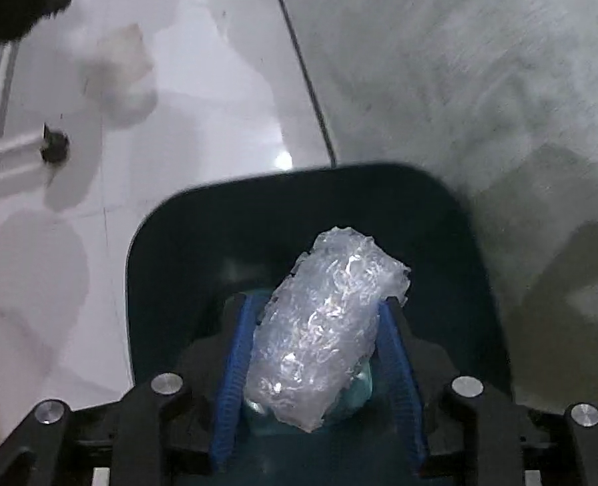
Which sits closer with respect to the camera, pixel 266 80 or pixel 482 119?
pixel 482 119

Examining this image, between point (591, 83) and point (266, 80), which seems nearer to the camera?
point (591, 83)

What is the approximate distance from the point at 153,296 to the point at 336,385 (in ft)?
0.524

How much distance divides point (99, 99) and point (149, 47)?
0.422ft

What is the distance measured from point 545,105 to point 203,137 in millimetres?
485

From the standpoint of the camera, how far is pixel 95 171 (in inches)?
21.18

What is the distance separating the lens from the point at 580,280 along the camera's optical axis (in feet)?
0.545

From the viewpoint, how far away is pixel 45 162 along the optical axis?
0.530 metres

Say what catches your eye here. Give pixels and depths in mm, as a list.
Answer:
- dark teal trash bin (459, 269): 262 mm

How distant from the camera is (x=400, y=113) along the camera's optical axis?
0.297 meters

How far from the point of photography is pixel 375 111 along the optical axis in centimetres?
34.0

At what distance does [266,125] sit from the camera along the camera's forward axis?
584 mm

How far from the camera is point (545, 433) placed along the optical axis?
65mm

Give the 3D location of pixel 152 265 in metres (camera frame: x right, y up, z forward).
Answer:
(-0.090, -0.015, 0.241)

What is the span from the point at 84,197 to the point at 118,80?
0.687 feet

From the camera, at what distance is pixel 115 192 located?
1.747 ft

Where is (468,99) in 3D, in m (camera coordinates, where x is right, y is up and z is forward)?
(0.100, 0.083, 0.217)

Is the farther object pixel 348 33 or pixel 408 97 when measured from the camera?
pixel 348 33
